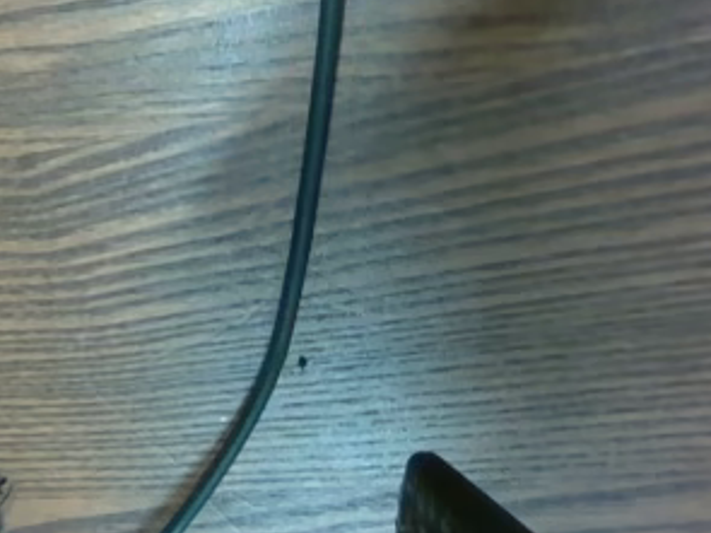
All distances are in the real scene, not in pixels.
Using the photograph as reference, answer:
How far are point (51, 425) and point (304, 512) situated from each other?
6.5 centimetres

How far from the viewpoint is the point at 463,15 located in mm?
142

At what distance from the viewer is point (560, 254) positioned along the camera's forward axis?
0.529 ft

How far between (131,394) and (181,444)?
0.057 feet

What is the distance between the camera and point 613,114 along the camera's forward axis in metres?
0.149

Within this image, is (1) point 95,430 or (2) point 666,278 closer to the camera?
(2) point 666,278

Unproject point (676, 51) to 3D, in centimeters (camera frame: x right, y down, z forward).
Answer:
(5.4, -3.7, 14.4)

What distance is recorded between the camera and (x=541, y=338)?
6.66 inches

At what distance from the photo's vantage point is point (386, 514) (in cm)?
19.1

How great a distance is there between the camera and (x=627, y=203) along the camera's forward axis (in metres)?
0.156

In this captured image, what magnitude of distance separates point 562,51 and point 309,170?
1.98 inches

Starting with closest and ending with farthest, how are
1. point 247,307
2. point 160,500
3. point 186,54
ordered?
point 186,54 → point 247,307 → point 160,500

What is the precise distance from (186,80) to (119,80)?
0.046 ft

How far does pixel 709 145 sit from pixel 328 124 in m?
0.067

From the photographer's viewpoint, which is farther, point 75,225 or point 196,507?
point 196,507

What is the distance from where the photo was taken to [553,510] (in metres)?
0.187

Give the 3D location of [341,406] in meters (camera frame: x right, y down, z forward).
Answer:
(-0.004, 0.031, 0.179)

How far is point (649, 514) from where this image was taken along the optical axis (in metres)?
0.186

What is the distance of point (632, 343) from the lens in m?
0.168

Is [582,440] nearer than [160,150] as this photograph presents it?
No

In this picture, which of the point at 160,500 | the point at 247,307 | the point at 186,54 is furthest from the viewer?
the point at 160,500

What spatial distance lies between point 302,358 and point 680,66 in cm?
9.2

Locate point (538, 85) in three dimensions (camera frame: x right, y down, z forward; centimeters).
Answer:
(3.2, -3.3, 14.7)
